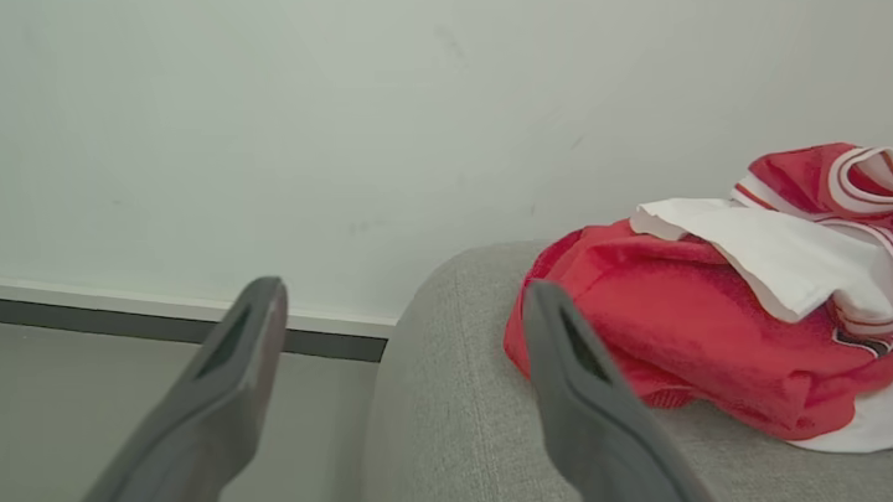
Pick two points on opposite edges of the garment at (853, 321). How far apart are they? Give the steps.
Real span: about 14.7 cm
Endpoints: (844, 450), (867, 148)
Apparent span = sqrt((867 - 844)^2 + (450 - 148)^2) = 303 px
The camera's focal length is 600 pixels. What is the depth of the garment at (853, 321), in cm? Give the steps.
Depth = focal length * real span / apparent span = 600 * 14.7 / 303 = 29.1 cm
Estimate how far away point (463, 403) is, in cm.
34.4
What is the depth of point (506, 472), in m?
0.292
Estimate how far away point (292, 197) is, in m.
0.713
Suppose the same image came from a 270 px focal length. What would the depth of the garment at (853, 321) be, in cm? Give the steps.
Depth = focal length * real span / apparent span = 270 * 14.7 / 303 = 13.1 cm
